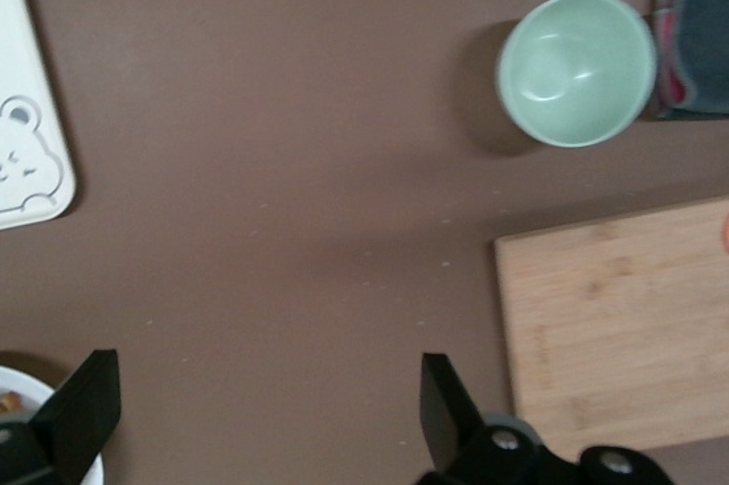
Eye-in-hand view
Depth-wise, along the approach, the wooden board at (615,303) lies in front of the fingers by 29.9 centimetres.
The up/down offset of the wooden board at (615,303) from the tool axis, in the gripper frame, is 9.2 centimetres down.
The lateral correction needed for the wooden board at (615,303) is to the right.
